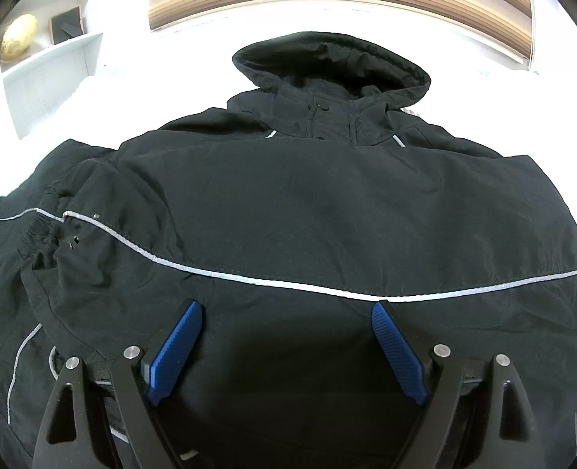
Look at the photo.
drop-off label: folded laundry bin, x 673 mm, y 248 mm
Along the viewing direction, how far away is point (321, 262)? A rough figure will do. 13 cm.
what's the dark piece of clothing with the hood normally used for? it's normally worn over other clothes to keep out wind, cold or light rain.
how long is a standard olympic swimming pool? a standard olympic swimming pool is 50 metres long.
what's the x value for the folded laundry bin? the x value for the folded laundry bin is 673 mm.
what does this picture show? it shows a black hooded jacket laid out on a white surface in front of a gripper with blue-padded fingers.
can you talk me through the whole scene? a black hooded jacket with thin pale piping is spread out on a white surface, with its hood at the far end. two dark gripper fingers with blue pads reach in from the bottom of the view. there's a rounded yellowish thing and a small dark object off in the top left corner, and a curved tan edge along the top.
